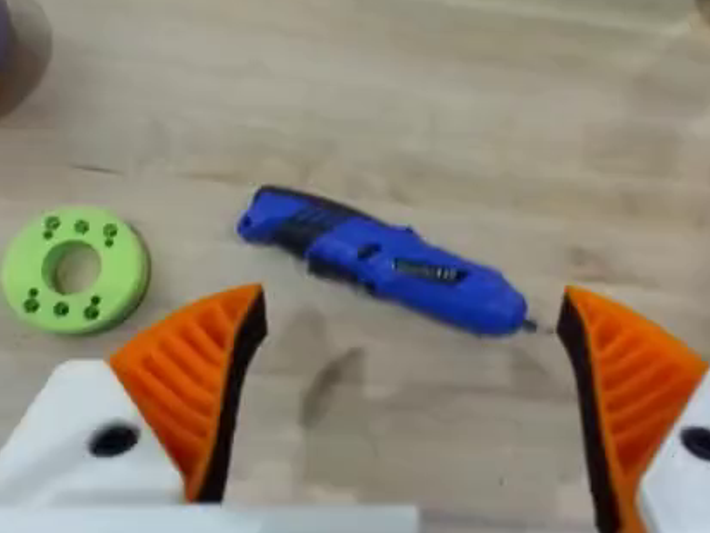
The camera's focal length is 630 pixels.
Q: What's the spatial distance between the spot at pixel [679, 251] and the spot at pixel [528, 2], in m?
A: About 0.241 m, straight-line.
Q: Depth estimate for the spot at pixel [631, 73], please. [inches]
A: Looks like 20.1 in.
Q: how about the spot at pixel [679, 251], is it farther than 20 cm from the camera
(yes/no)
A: yes
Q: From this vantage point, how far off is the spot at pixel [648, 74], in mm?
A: Around 511 mm.
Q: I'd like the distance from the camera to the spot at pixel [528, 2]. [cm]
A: Roughly 52.1 cm from the viewpoint.
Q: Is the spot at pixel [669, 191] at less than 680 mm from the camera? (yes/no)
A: yes
